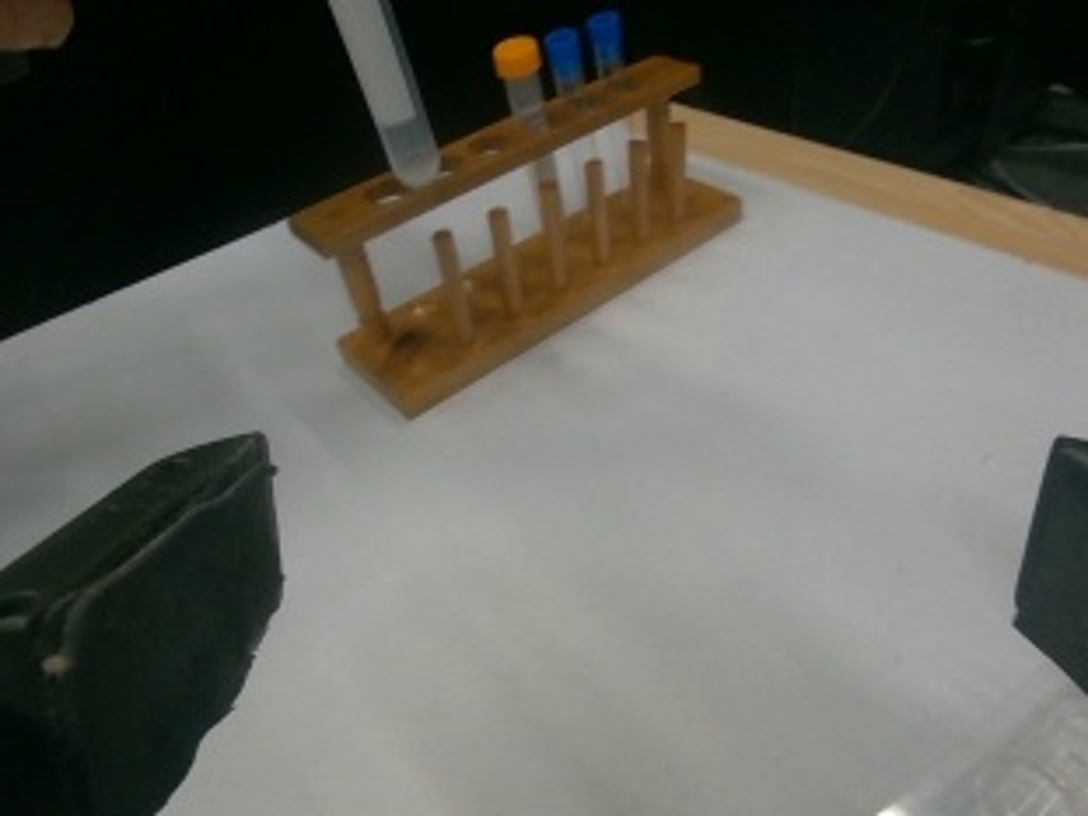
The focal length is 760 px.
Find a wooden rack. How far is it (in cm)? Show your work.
Position in the image: (432, 341)
Opposite edges: (358, 312), (683, 166)
Size in the image = sqrt((683 - 358)^2 + (312 - 166)^2) = 356 px
True size ≈ 19.2 cm
Depth = focal length * true size / size in the image = 760 * 19.2 / 356 = 41.0 cm
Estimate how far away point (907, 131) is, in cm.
147.5
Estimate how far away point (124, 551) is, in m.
0.064
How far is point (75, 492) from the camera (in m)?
0.351
